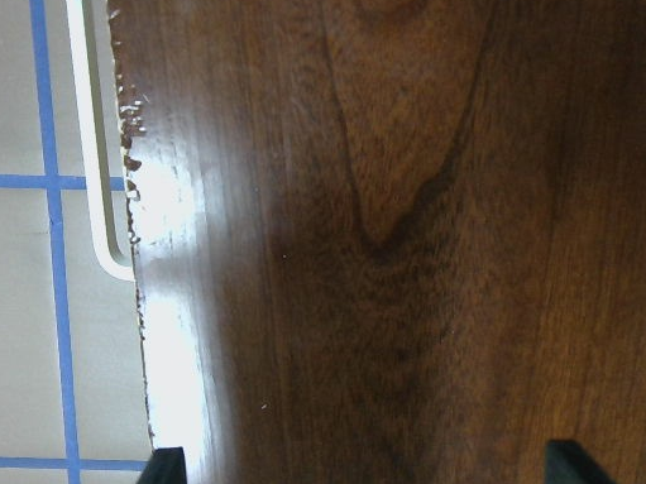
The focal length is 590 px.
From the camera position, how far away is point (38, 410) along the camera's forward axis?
49.2 centimetres

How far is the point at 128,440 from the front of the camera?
0.50 meters

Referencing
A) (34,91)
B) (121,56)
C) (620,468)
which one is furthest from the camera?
(34,91)

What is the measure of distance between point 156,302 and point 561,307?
16.0 centimetres

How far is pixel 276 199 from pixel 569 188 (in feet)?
0.36

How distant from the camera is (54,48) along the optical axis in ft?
1.37

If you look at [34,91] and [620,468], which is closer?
[620,468]

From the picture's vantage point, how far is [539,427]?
247 mm

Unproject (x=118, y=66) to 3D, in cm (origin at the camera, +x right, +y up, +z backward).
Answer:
(-7.3, 6.3, -21.1)

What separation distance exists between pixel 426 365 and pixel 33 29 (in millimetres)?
362

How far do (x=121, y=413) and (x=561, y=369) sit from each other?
37.6cm

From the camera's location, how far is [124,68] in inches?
8.30

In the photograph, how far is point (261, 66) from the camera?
8.31 inches

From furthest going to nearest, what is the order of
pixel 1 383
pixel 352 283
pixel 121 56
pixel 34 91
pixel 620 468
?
pixel 1 383 → pixel 34 91 → pixel 620 468 → pixel 352 283 → pixel 121 56

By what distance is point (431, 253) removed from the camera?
0.23m

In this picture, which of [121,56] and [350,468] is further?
[350,468]

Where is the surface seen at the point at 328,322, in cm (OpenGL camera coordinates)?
(0.2, -3.2, -23.4)

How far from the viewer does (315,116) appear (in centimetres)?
21.5

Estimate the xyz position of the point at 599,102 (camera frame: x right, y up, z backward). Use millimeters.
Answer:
(101, 51, -215)

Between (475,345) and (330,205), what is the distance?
0.269 feet

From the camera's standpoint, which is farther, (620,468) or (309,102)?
(620,468)

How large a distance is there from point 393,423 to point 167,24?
0.18 meters

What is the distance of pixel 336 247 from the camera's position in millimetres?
227
